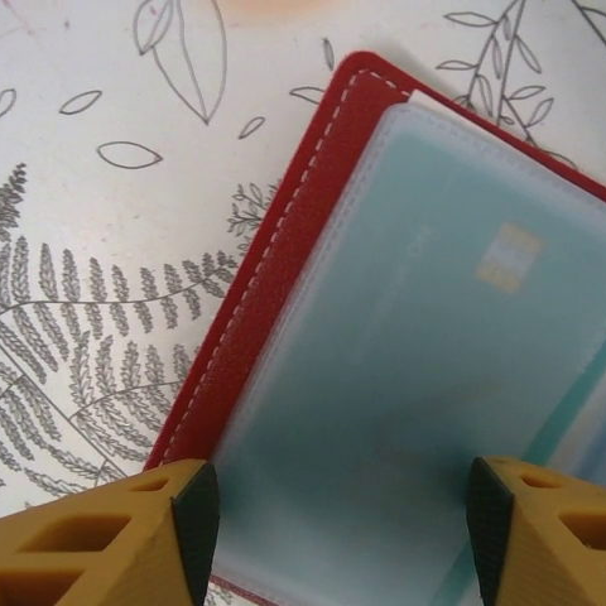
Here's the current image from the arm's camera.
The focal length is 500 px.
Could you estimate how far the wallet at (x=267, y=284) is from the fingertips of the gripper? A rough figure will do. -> I'd put it at 4 cm.
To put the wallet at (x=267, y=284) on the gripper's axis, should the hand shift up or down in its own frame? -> Move up.
